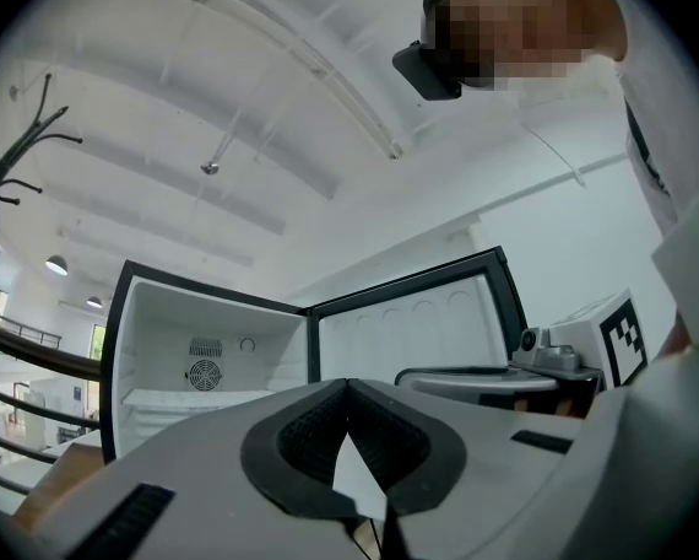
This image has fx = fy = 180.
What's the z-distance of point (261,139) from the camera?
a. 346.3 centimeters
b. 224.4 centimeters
b
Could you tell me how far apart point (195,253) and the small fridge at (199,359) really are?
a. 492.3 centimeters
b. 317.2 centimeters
a
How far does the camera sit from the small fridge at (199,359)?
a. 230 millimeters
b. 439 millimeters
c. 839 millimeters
b
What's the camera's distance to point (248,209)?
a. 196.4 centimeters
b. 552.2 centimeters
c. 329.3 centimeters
c
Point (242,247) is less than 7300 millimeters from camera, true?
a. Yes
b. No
a
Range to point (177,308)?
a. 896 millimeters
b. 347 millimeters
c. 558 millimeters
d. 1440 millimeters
b
